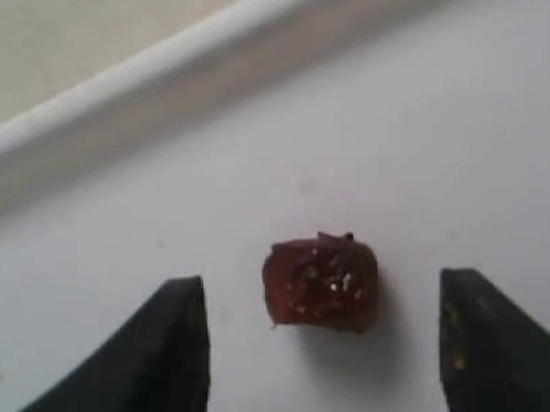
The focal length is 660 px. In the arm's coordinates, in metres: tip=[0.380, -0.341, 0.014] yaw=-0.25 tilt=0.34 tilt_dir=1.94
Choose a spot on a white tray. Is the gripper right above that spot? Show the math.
White tray: pixel (412, 95)
Going straight down, the gripper lands at: (330, 303)
Offset right in the image ≈ 0.014 m
Offset up in the image ≈ 0.041 m
Image right, in the arm's axes = (cos(yaw), sin(yaw)) = (cos(-0.25), sin(-0.25)) = (0.969, -0.247)
Image up, in the arm's axes = (-sin(yaw), cos(yaw)) = (0.247, 0.969)
Move = offset right * image right + offset up * image up = 0.014 * (0.969, -0.247) + 0.041 * (0.247, 0.969) = (0.024, 0.036) m
Target = tip + move = (0.380, -0.341) + (0.024, 0.036) = (0.404, -0.305) m
Distance to move = sqrt(0.024^2 + 0.036^2) = 0.043 m
Lined up (within 0.02 m)? 0.043 >= 0.02, so no
